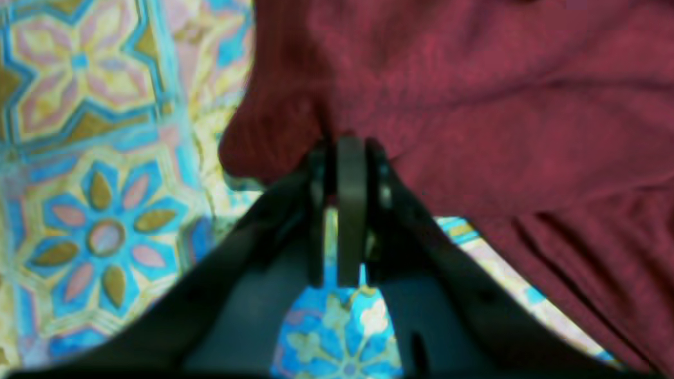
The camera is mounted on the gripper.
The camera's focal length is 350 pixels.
The camera sees pixel (x=351, y=327) at a depth of 0.162 meters.
The camera sees pixel (x=98, y=177) at a depth of 0.173 meters.
The camera sees pixel (x=213, y=47) at a depth of 0.184 meters.
The camera sees pixel (x=613, y=96) at a depth of 0.171 meters.
The camera sees pixel (x=634, y=128) at a depth of 0.168 meters.
